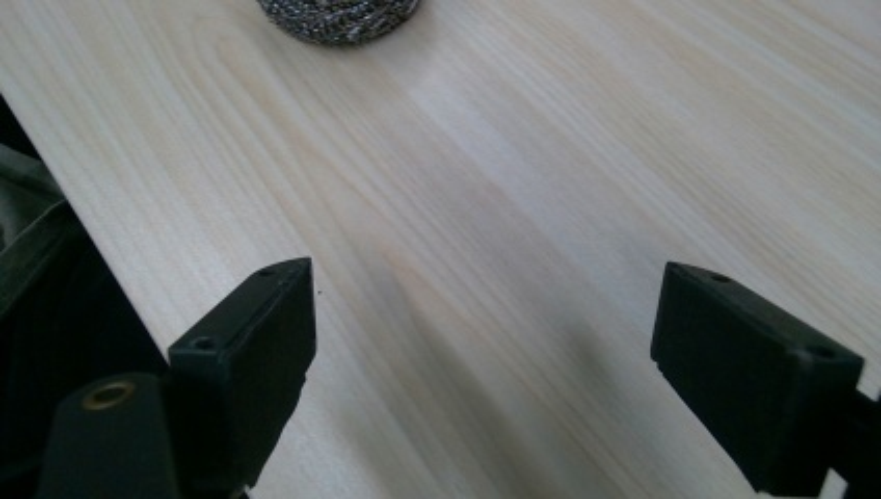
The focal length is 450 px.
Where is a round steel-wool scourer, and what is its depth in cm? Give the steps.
Position in the image: (325, 21)
Opposite edges: (273, 22), (402, 22)
Size in the image = 402 - 273 = 129 px
True size ≈ 4.3 cm
Depth = focal length * true size / size in the image = 450 * 4.3 / 129 = 15.0 cm
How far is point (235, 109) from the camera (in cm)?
15.1
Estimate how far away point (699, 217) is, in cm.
13.3
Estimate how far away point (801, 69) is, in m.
0.144
